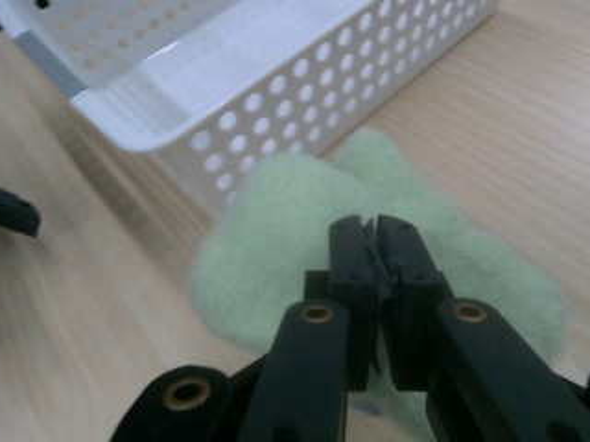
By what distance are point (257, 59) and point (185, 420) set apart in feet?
1.027

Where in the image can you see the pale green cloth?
(292, 229)

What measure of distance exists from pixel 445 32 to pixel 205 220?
0.655 feet

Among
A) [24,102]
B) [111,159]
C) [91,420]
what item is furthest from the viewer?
[24,102]

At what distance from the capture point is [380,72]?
23.9cm

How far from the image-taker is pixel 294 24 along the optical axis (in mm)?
338

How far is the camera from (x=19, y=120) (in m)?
0.341

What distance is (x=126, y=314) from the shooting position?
0.227m

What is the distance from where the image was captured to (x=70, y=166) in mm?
299

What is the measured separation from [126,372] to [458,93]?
0.257m

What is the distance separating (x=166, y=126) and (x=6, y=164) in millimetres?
124

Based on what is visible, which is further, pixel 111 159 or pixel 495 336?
pixel 111 159

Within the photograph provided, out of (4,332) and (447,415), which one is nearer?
(447,415)

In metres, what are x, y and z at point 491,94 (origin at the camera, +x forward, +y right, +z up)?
(0.251, 0.129, 0.083)

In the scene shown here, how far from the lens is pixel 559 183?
209mm

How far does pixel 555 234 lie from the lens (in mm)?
195

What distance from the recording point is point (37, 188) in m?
0.294

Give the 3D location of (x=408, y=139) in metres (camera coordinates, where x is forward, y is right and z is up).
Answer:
(0.247, 0.072, 0.052)
